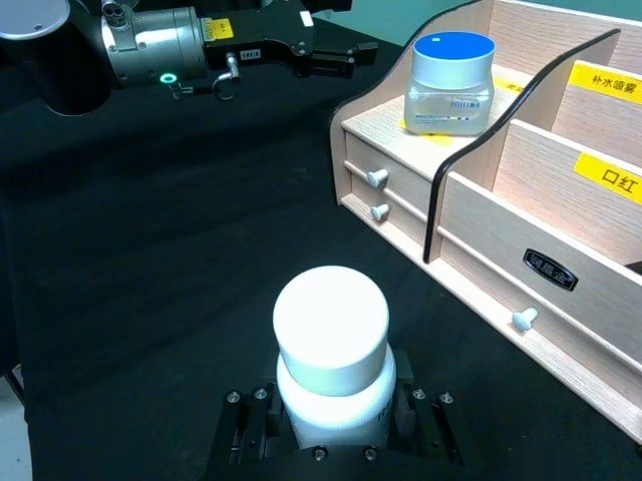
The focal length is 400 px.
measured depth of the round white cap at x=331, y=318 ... 4.6 in
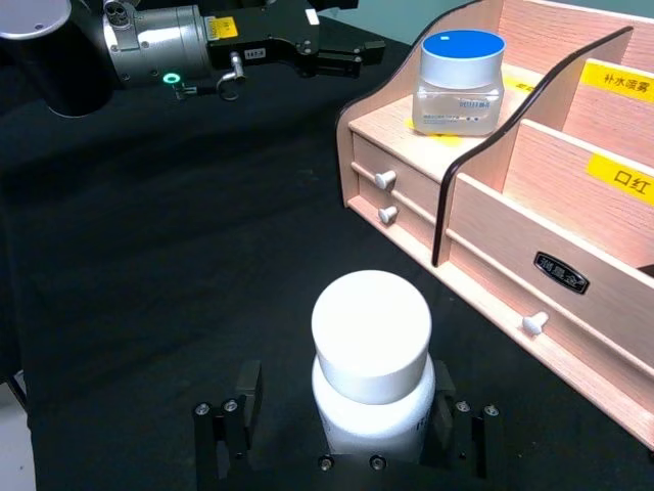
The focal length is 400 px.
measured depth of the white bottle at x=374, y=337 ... 4.6 in
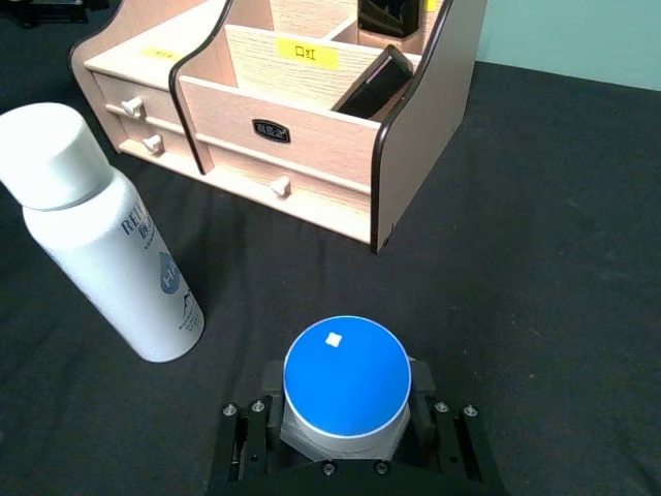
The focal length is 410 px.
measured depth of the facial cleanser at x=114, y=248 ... 6.8 in
